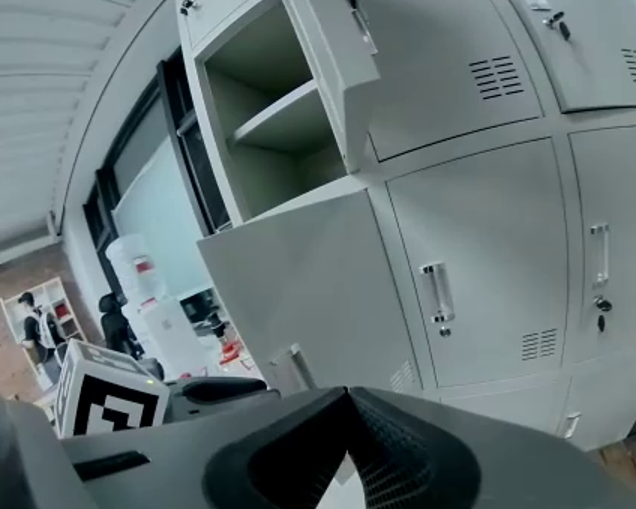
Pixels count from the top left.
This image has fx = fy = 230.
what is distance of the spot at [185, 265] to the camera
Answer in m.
1.797 m
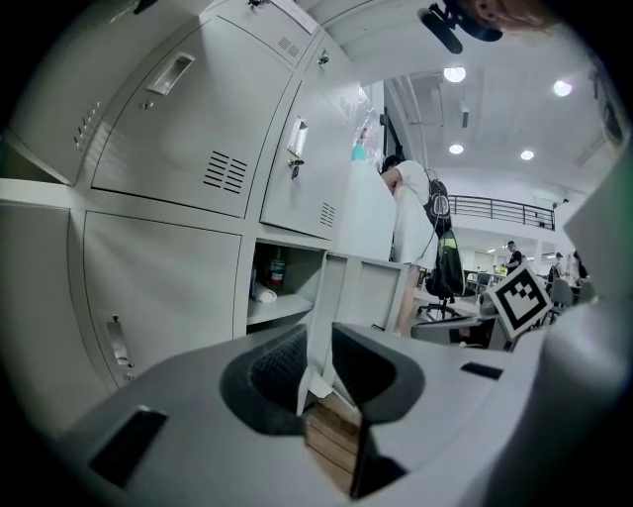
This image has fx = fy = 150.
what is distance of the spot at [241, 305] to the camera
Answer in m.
0.277 m
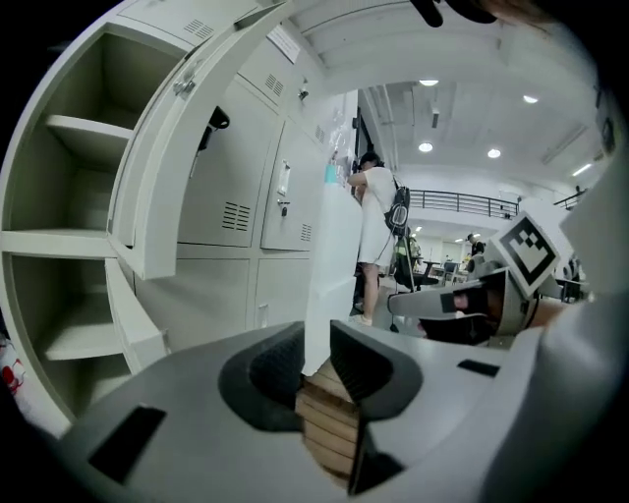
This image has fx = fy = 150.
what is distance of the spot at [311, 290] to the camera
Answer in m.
0.659 m
